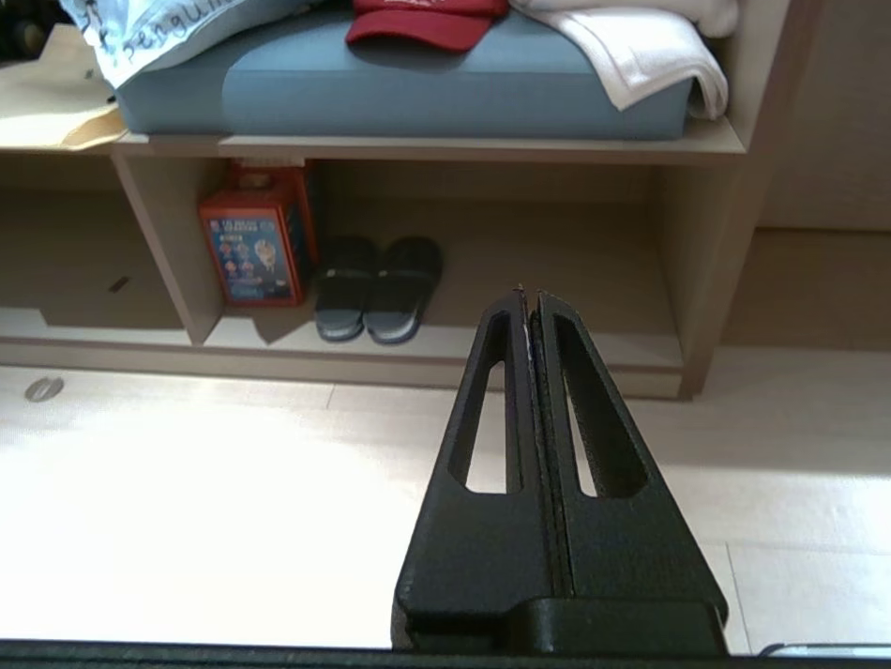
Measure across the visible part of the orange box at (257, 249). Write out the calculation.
True span ≈ 19.8 cm
Edge pixels: (245, 190), (269, 305)
Span in the image = √((269 - 245)² + (305 - 190)²) = 117 px
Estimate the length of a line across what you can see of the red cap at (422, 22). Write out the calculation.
True span ≈ 16.8 cm
Edge pixels: (354, 22), (491, 22)
Span in the image = 491 - 354 = 137 px
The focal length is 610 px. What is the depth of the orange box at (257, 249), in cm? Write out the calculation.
Distance from the camera = focal length × true span / span in the image = 610 × 19.8 / 117 = 103.2 cm
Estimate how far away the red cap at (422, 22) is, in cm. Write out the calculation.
Distance from the camera = focal length × true span / span in the image = 610 × 16.8 / 137 = 74.8 cm
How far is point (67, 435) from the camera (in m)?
0.973
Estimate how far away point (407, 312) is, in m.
1.021
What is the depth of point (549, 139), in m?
0.748
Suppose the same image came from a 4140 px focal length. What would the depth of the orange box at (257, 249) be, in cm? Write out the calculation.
Distance from the camera = focal length × true span / span in the image = 4140 × 19.8 / 117 = 700.6 cm
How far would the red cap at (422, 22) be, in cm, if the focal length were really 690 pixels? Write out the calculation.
Distance from the camera = focal length × true span / span in the image = 690 × 16.8 / 137 = 84.6 cm
